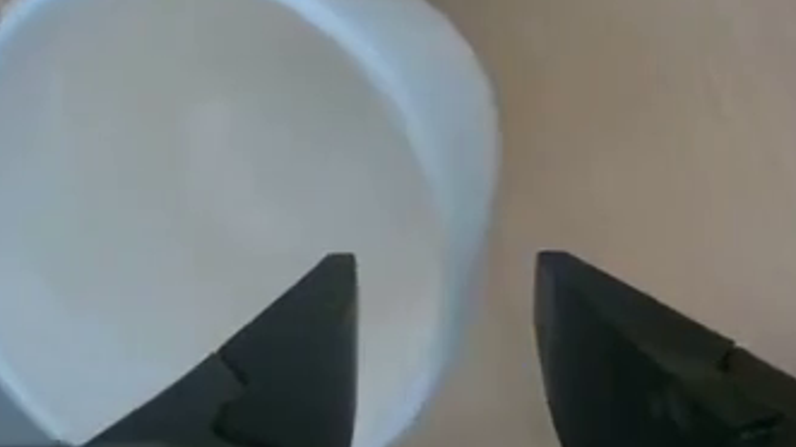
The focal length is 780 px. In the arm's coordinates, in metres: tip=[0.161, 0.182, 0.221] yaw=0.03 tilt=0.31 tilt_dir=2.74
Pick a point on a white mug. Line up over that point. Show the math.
White mug: pixel (203, 193)
Where the gripper would land: (514, 140)
Error right in the image ≈ -0.050 m
Error up in the image ≈ 0.001 m
Image right, in the arm's axes = (cos(yaw), sin(yaw)) = (cos(0.03), sin(0.03)) = (1.000, 0.030)
Image up, in the arm's axes = (-sin(yaw), cos(yaw)) = (-0.030, 1.000)
Move = error right * image right + error up * image up = -0.050 * (1.000, 0.030) + 0.001 * (-0.030, 1.000) = (-0.050, -0.001) m
Goal = tip + move = (0.161, 0.182) + (-0.050, -0.001) = (0.111, 0.181) m
Distance to move = sqrt((-0.050)^2 + (-0.001)^2) = 0.050 m
Lined up before moving (within 0.02 m)? 0.050 >= 0.02, so no
